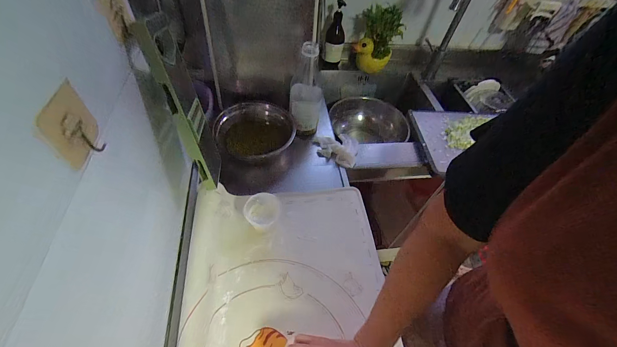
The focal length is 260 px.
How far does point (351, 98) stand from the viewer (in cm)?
109.7

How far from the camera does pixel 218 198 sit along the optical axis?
1.857 ft

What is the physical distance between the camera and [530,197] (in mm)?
217

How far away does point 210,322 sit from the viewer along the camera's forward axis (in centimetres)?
45.8

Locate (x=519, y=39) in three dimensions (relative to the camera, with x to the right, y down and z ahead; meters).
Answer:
(0.816, -0.517, 1.021)

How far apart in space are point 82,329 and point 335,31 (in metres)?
1.057

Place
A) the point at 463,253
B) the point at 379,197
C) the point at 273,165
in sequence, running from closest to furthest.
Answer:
the point at 463,253 < the point at 273,165 < the point at 379,197

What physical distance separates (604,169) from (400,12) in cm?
100.7

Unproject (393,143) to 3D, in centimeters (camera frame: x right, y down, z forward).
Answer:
(25.7, -9.1, 79.9)

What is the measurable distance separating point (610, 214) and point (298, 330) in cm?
44.8

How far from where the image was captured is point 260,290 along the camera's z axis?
50.5 centimetres

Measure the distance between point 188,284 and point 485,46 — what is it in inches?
55.95

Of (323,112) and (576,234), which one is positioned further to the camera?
(323,112)

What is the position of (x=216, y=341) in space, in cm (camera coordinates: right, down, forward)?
(-15.4, 28.2, 44.3)

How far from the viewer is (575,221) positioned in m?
0.183

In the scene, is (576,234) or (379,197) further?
(379,197)

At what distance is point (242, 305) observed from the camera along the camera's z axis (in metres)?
0.487

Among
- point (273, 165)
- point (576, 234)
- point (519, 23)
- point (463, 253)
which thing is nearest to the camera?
point (576, 234)

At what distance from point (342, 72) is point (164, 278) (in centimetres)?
88.4

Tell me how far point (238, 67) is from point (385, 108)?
23.83 inches

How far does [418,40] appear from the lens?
3.522ft

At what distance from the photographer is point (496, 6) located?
105.3 cm

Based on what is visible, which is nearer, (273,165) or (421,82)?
(273,165)
